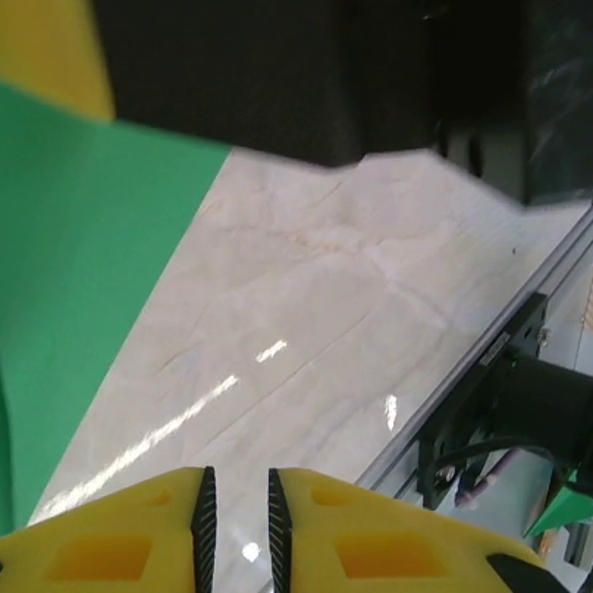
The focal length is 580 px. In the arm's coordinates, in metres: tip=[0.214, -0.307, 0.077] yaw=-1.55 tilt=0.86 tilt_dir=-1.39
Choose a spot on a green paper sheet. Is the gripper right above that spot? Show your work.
Green paper sheet: at (71, 210)
Spot straight below the gripper: (33, 374)
Gap right in the image ~ 0.013 m
Gap up in the image ~ 0.036 m
Image right, in the arm's axes = (cos(yaw), sin(yaw)) = (cos(-1.55), sin(-1.55)) = (0.021, -1.000)
Image up, in the arm's axes = (-sin(yaw), cos(yaw)) = (1.000, 0.021)
Move = gap right * image right + gap up * image up = 0.013 * (0.021, -1.000) + 0.036 * (1.000, 0.021) = (0.036, -0.012) m
Target = tip + move = (0.214, -0.307) + (0.036, -0.012) = (0.250, -0.319) m
Distance to move = sqrt(0.036**2 + (-0.012)**2) = 0.038 m
Lined up (within 0.02 m)? 0.038 >= 0.02, so no
